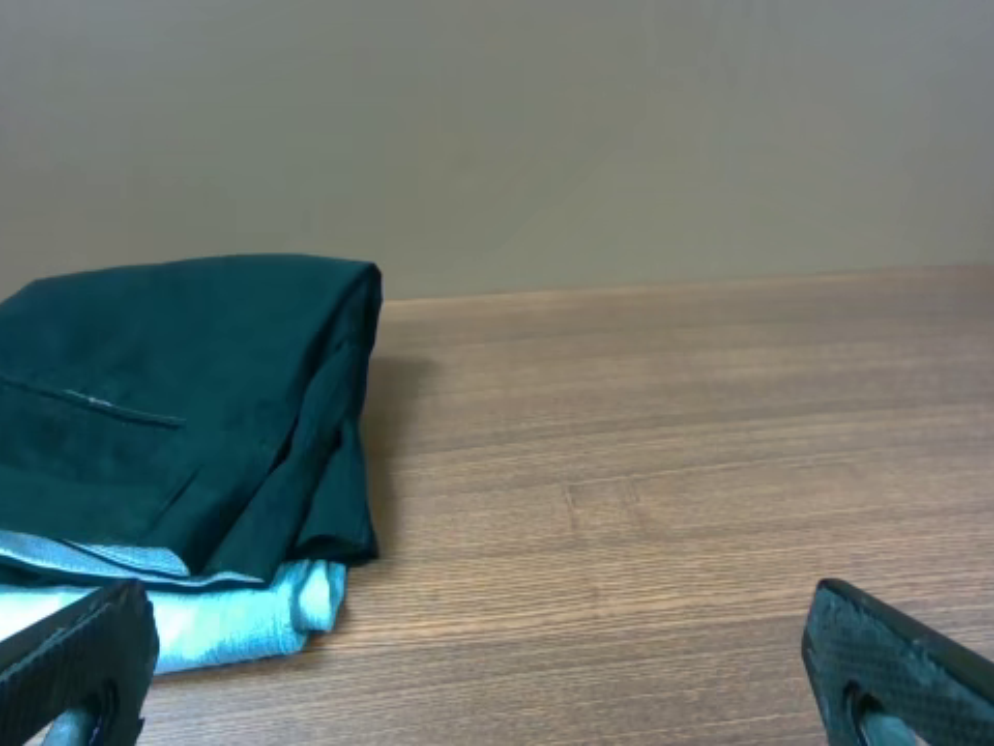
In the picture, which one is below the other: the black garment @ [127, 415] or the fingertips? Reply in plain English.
The fingertips appear below the black garment @ [127, 415] in the picture.

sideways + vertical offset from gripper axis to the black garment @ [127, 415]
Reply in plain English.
You'd move 0.198 m to the left and 0.110 m down.

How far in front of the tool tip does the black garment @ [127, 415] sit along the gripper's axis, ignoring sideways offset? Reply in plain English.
0.250 m or so.

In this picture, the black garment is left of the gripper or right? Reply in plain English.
Confirmed: left.

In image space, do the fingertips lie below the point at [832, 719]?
No.

